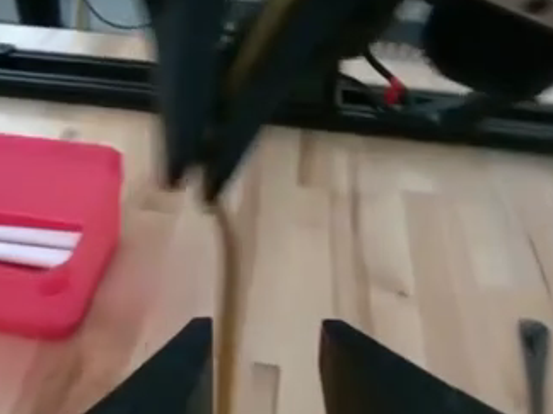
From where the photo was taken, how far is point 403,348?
1.133 ft

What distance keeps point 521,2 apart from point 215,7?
0.090m

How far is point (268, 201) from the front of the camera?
0.448 metres

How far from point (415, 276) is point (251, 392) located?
154 millimetres

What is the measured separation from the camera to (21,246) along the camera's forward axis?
36.8 centimetres

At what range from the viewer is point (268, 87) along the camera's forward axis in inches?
4.04

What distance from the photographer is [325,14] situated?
0.109 metres

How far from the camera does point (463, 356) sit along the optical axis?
346 mm

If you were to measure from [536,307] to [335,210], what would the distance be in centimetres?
15.7

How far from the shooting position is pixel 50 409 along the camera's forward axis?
0.924 ft

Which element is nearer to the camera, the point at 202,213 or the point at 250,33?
the point at 250,33

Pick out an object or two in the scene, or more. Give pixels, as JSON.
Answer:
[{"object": "slim gold utensil", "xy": [222, 326]}]

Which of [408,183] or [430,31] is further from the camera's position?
[408,183]

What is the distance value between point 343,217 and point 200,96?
1.159 ft

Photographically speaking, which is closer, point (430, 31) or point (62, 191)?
point (430, 31)

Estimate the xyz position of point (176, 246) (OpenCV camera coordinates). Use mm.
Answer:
(-73, 29, 396)

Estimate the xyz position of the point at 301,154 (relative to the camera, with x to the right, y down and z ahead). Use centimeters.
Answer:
(2.0, -4.7, 50.8)

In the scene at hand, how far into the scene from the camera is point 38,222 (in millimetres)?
400
